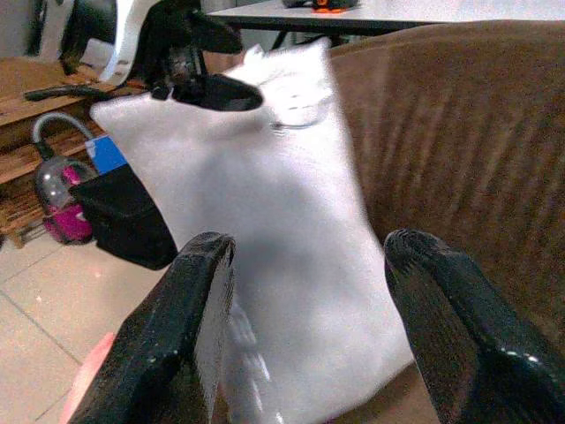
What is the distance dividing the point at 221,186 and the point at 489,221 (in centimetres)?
40.7

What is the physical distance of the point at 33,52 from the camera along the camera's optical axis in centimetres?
20.8

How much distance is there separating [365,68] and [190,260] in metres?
0.619

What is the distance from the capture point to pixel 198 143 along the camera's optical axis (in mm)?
348

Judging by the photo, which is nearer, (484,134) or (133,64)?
(133,64)

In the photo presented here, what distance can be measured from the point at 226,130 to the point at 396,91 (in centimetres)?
37.1

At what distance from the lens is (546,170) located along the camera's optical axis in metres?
0.465

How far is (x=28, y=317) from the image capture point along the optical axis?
1144 mm

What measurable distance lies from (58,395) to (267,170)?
0.932 metres

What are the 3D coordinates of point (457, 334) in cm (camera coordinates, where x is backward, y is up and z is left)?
(-6.6, -2.3, -3.3)

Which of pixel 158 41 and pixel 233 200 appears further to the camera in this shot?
pixel 233 200

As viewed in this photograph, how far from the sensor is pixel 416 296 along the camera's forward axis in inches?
3.26

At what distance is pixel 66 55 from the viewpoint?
219 millimetres

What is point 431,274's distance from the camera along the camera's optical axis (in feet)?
0.244

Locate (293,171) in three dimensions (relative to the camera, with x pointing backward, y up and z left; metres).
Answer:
(-0.374, 0.040, -0.013)

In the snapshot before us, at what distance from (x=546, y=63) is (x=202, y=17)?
1.567 feet

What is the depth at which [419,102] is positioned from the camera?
57.6 centimetres

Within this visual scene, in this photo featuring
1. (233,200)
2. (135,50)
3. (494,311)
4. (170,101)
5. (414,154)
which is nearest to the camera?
(494,311)

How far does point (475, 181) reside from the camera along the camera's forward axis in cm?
53.2

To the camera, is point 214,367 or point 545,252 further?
point 545,252

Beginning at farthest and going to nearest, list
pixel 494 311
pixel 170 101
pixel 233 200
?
1. pixel 233 200
2. pixel 170 101
3. pixel 494 311

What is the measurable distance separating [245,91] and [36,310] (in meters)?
1.250

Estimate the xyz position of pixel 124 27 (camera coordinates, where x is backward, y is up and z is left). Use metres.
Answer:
(-0.204, 0.105, 0.090)
